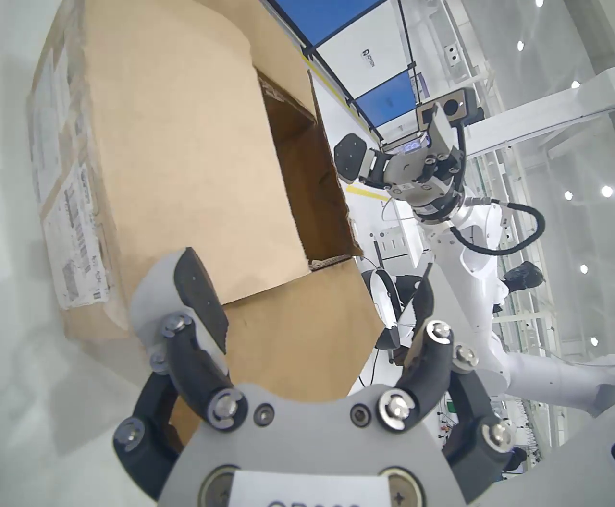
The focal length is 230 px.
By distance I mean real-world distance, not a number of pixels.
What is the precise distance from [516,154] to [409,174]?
668.0 centimetres

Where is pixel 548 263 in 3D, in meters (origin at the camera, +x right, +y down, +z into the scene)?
(5.300, 0.226, 4.816)

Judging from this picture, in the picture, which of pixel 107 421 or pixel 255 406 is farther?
pixel 107 421

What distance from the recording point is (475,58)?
14.244 ft

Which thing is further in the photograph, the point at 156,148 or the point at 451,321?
the point at 156,148

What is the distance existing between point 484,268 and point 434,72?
6.111 meters

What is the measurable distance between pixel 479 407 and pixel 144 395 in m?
0.111

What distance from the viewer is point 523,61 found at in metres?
3.994

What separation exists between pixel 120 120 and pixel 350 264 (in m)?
0.292

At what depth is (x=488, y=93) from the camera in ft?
14.637

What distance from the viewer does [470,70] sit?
174.43 inches

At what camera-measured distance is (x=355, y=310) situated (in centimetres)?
30.4

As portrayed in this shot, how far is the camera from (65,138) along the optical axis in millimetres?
129

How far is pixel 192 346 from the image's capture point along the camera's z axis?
7.5 centimetres

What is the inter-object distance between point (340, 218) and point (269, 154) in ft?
0.649

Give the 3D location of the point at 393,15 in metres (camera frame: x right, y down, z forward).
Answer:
(0.839, -2.502, 2.218)

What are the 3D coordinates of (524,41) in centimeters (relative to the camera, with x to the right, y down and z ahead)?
(414.8, -417.2, 386.5)

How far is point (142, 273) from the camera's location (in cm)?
11.4

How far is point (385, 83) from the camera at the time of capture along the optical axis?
3.321 metres

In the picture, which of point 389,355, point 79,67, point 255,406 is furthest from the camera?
point 389,355

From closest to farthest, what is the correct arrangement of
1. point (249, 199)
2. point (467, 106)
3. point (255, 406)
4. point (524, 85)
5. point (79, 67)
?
point (255, 406), point (79, 67), point (249, 199), point (467, 106), point (524, 85)

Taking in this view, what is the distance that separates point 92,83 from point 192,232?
0.092 m

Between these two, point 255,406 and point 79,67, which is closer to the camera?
point 255,406
